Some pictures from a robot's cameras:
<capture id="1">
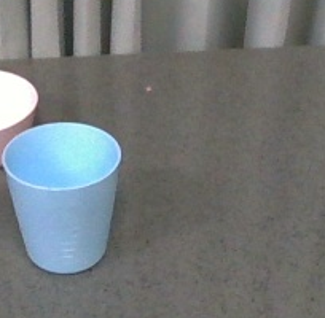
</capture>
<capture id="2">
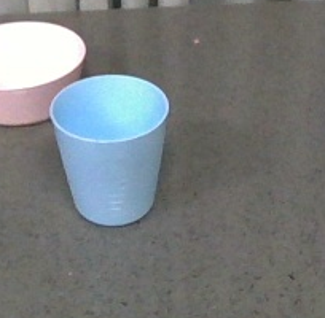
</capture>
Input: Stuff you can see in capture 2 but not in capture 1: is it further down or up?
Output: down
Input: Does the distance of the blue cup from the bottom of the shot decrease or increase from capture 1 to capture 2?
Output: increase
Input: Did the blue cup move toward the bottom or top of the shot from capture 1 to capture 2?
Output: top
